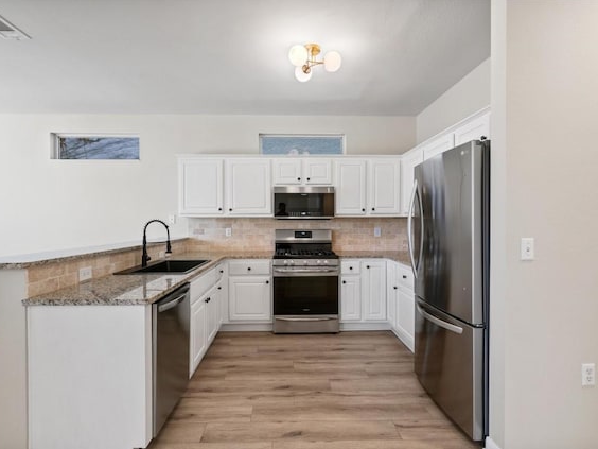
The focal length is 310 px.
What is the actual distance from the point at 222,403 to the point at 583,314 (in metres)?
2.26

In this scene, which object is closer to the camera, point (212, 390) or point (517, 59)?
point (517, 59)

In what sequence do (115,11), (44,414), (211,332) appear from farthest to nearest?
(211,332) > (115,11) > (44,414)

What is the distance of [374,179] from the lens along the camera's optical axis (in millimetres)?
3935

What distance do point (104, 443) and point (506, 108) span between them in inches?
107

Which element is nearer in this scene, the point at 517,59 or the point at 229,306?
the point at 517,59

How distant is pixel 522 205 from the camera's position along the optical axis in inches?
65.3

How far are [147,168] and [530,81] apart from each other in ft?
13.6

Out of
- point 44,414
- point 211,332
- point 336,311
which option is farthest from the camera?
point 336,311

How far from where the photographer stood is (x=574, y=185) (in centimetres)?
167

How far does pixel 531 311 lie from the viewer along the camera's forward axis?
1.67 meters

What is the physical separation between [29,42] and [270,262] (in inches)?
114

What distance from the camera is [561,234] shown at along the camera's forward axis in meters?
1.67

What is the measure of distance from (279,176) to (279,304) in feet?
5.01

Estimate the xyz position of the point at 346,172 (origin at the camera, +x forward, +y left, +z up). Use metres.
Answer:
(3.90, -0.58, 0.65)

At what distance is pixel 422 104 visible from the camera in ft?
12.8

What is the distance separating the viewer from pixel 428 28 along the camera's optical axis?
232 cm

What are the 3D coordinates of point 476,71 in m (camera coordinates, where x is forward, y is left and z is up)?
(2.96, -1.66, 1.43)

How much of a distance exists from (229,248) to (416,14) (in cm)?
321

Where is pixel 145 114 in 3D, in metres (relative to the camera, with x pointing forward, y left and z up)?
(4.17, 2.07, 1.48)

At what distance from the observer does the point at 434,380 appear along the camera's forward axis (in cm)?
221

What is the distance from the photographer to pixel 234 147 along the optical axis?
4252 mm
